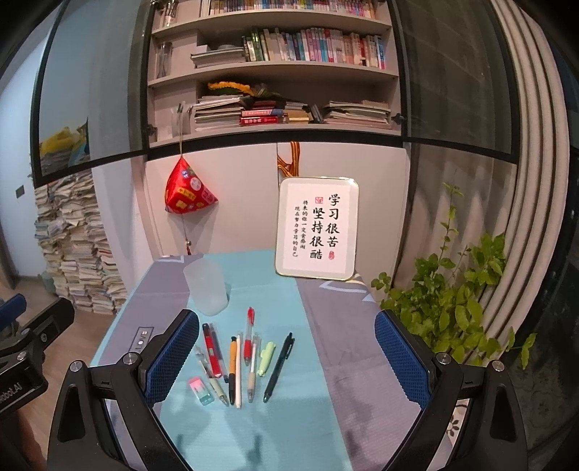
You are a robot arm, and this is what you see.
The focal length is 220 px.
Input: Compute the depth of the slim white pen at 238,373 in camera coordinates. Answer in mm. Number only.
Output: 296
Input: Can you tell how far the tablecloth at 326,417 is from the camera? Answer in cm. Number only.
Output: 23.2
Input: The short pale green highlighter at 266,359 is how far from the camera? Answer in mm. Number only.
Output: 320
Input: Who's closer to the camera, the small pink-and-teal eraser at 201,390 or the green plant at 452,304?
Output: small pink-and-teal eraser
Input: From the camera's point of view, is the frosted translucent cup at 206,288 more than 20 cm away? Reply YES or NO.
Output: YES.
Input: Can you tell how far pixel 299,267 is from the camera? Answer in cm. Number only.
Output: 53.3
